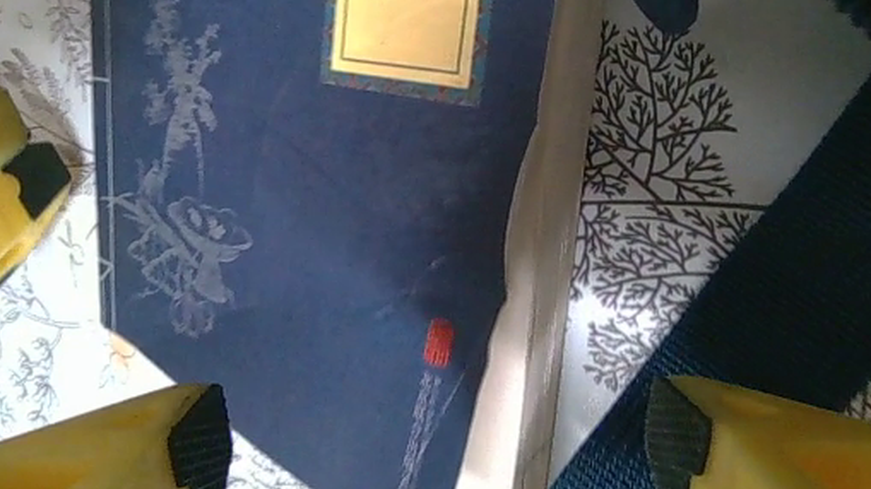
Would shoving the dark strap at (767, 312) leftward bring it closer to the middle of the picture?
Yes
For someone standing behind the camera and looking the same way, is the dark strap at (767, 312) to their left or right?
Right
